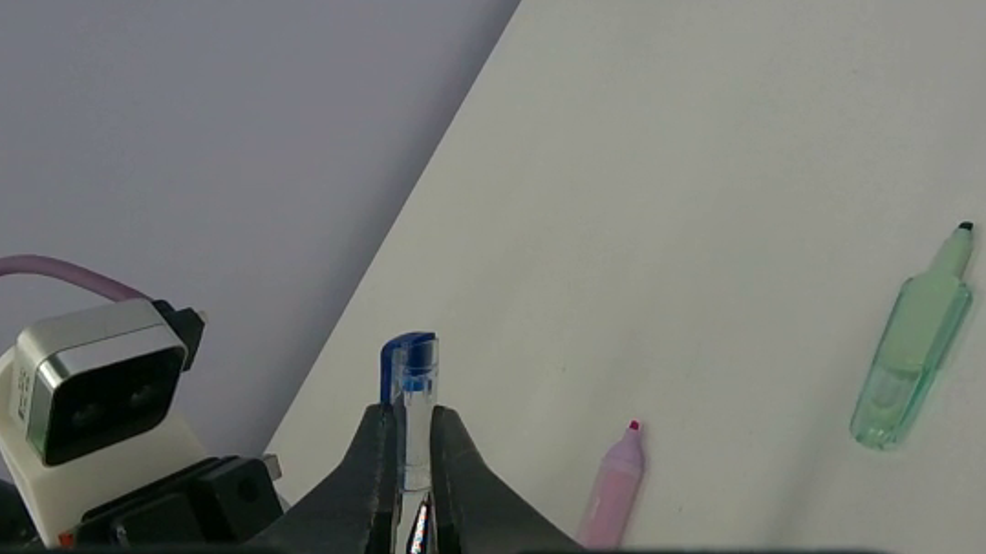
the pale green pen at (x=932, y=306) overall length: 11.5 cm
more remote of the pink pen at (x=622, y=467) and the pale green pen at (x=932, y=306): the pink pen
